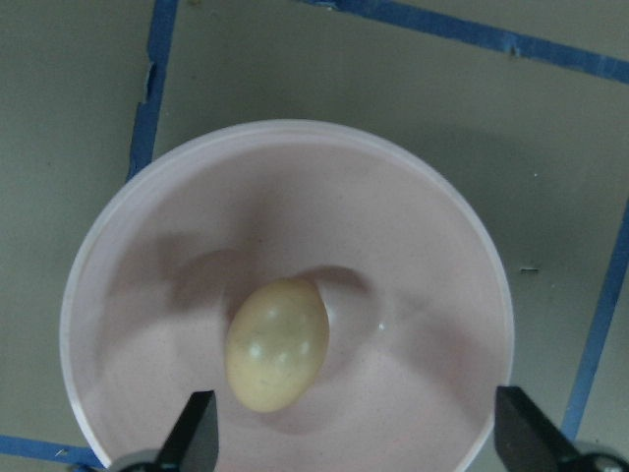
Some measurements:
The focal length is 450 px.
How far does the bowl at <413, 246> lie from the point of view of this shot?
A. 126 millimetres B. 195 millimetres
B.
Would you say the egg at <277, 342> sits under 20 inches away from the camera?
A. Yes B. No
A.
